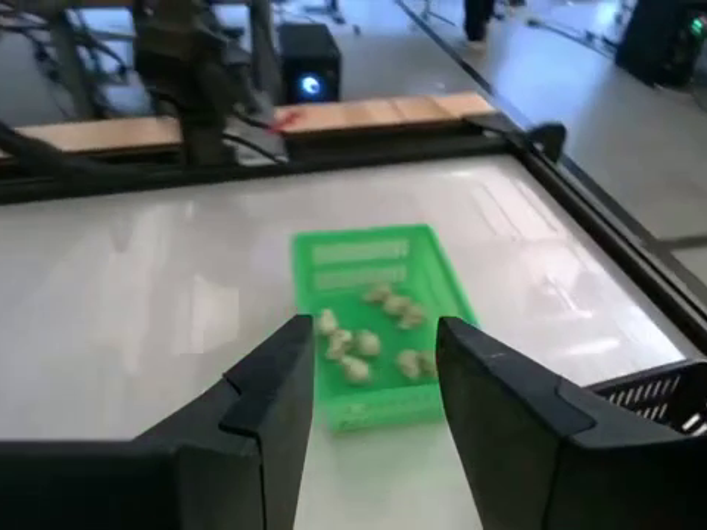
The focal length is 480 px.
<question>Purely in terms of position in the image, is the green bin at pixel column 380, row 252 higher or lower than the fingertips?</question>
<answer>higher</answer>
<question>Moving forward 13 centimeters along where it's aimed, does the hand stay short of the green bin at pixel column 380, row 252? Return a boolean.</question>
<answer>true</answer>
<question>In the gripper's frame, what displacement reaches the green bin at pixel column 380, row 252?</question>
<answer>right: 2.1 centimeters, down: 7.2 centimeters and forward: 27.2 centimeters</answer>
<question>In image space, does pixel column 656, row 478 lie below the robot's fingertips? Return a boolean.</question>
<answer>true</answer>
